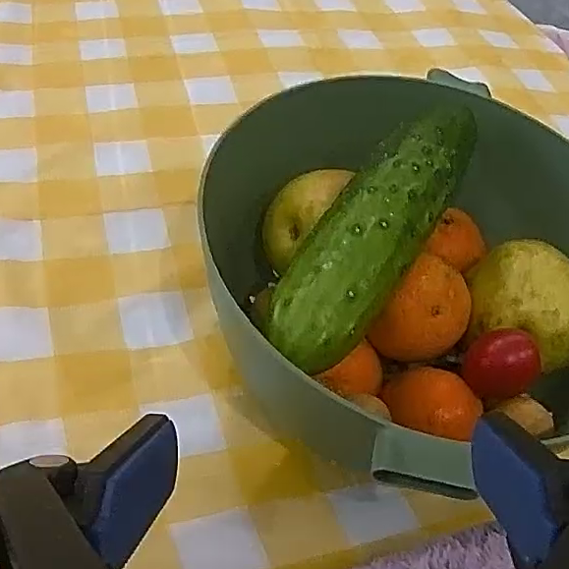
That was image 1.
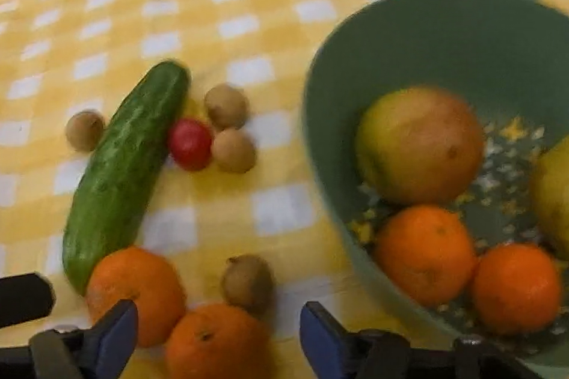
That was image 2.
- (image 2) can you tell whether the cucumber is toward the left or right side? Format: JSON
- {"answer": "left"}
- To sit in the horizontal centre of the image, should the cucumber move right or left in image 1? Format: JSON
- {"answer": "left"}
